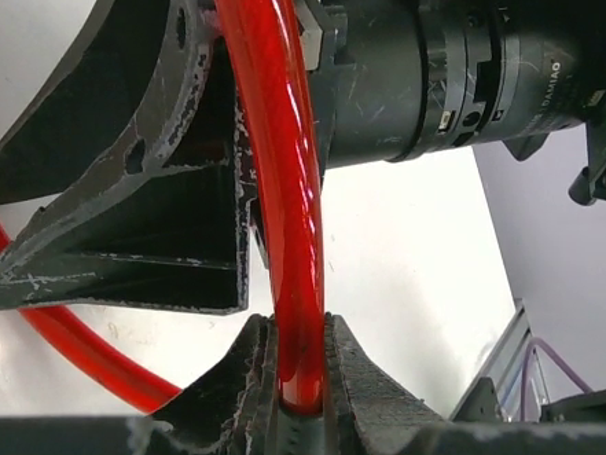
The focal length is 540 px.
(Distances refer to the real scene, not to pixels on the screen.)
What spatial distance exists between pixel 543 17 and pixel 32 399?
206mm

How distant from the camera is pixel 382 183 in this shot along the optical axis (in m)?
0.45

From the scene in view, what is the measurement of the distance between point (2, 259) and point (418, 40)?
130mm

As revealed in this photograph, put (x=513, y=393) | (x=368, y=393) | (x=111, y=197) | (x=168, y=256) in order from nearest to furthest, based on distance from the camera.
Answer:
(x=368, y=393) → (x=111, y=197) → (x=168, y=256) → (x=513, y=393)

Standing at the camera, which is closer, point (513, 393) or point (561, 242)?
point (513, 393)

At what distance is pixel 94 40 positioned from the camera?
0.16 meters

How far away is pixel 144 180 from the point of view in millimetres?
129

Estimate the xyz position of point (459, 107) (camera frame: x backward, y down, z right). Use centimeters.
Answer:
(-15.9, -3.5, 4.5)

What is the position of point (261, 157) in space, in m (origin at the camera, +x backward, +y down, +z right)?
(-0.108, -0.014, -0.008)

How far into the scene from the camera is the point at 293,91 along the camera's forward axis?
0.341ft

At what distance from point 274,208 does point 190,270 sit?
5.9cm

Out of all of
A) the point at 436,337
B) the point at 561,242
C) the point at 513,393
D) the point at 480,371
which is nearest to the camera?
the point at 436,337

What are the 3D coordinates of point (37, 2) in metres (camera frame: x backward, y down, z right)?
(-0.226, -0.093, -0.109)

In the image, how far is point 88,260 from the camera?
154 mm

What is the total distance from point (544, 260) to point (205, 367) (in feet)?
1.85

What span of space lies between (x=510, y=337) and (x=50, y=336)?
22.60 inches

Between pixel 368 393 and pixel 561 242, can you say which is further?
pixel 561 242

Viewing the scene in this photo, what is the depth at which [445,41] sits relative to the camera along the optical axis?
0.15 m

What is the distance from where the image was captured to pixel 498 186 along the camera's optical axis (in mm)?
694

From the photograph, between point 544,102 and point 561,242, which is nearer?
point 544,102

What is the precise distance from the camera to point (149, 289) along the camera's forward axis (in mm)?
165

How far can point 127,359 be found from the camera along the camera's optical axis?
0.651ft

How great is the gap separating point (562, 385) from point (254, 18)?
29.75 inches
